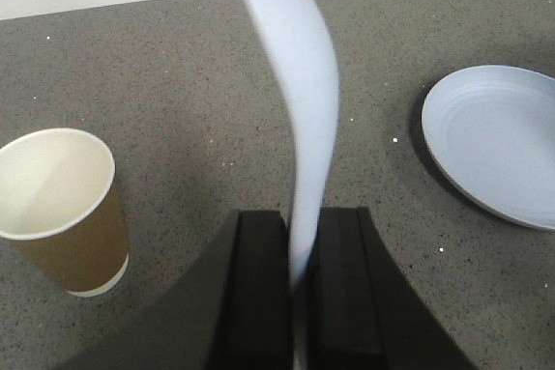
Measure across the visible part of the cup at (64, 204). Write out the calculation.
Physical span ≈ 12.5 cm
Endpoints: (64, 128), (64, 288)
Span in pixels = 288 - 128 = 160 px
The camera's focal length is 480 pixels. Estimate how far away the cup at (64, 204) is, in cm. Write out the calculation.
Depth = focal length × physical span / span in pixels = 480 × 12.5 / 160 = 37.5 cm
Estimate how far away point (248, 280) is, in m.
0.091
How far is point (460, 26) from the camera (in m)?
0.691
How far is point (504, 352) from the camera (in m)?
0.392
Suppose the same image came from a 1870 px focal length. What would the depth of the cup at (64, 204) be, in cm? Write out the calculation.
Depth = focal length × physical span / span in pixels = 1870 × 12.5 / 160 = 146.1 cm
